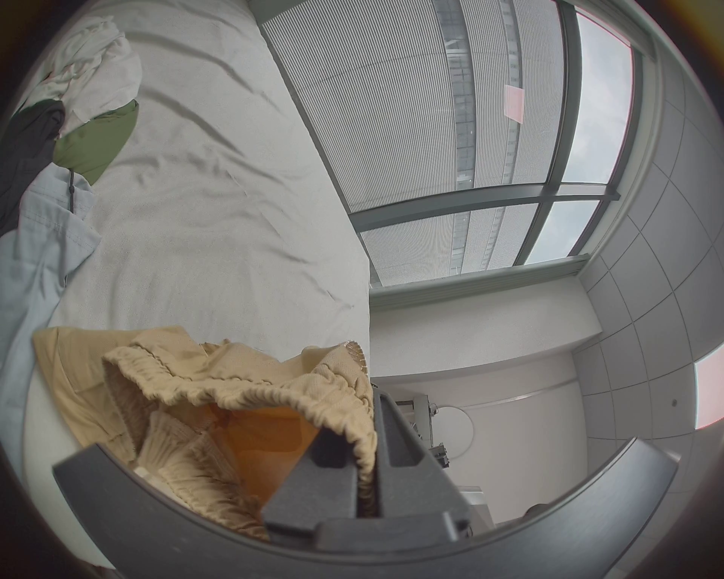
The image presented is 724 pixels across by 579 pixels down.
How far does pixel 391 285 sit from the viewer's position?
2079 millimetres

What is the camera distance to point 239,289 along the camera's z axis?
0.36 m

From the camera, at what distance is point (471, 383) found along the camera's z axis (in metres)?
2.13

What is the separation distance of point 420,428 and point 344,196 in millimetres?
2364

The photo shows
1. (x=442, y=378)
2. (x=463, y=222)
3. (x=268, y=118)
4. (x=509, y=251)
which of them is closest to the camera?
(x=268, y=118)

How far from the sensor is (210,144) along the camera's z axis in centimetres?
28.2

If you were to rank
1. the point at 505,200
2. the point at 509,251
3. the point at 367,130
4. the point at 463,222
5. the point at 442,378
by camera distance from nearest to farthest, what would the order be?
the point at 367,130 → the point at 505,200 → the point at 463,222 → the point at 509,251 → the point at 442,378

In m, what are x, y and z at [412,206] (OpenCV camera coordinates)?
(0.375, -0.603, 1.323)

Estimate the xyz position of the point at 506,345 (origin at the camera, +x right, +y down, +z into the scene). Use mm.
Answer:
(1483, 562, 1658)

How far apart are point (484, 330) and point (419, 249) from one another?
1.09 metres

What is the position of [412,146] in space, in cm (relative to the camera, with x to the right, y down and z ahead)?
(31.4, -87.7, 100.6)

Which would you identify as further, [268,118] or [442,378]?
[442,378]

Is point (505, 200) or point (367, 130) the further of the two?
point (505, 200)

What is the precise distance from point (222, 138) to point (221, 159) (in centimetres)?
5.9

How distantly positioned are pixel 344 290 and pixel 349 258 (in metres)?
0.25

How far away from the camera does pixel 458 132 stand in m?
0.90

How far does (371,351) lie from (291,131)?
1.98m

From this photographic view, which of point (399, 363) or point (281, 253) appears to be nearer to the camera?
point (281, 253)

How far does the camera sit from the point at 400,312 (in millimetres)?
2161

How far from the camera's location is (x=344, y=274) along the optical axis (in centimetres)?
99.5

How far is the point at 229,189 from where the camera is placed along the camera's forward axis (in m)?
0.34

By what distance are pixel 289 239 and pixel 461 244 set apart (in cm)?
154.7

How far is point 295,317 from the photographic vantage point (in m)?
0.54
